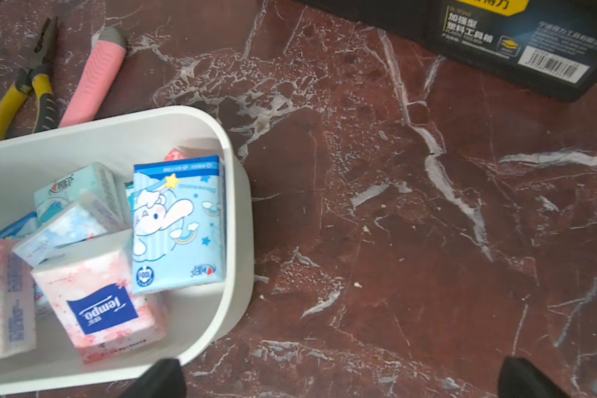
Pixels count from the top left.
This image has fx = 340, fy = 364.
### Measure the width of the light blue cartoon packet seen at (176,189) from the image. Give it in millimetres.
about 54 mm

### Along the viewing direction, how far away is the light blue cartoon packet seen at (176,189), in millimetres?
about 207 mm

